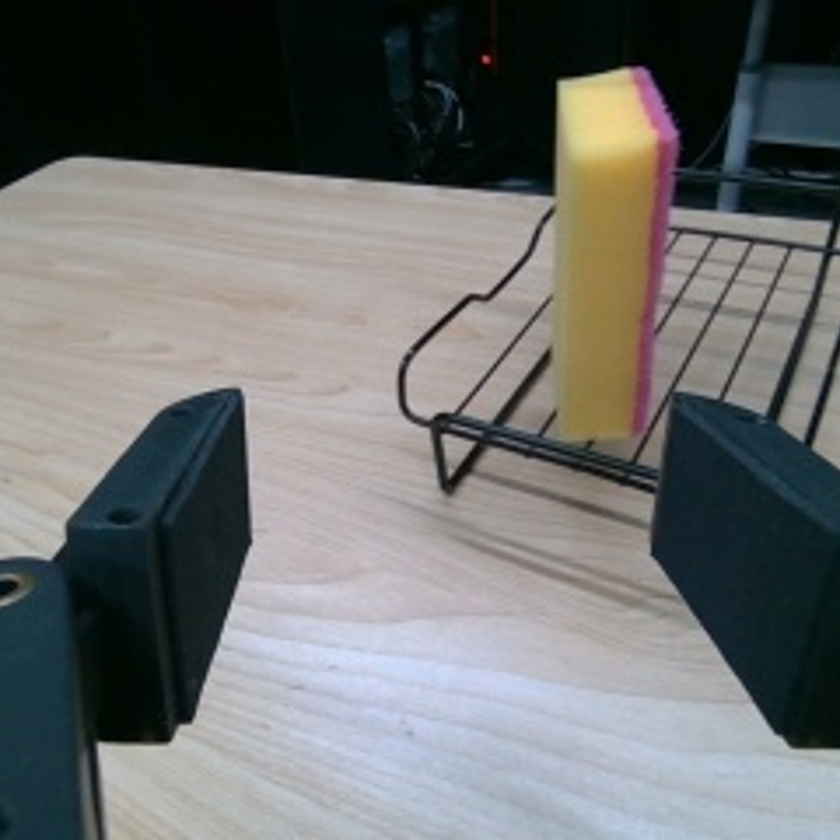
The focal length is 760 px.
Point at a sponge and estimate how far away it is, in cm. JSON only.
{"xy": [617, 131], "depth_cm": 21.7}
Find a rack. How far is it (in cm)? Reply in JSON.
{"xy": [761, 292], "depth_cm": 39.7}
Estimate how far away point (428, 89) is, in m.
1.803
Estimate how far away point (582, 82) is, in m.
0.260
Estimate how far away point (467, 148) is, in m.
1.889
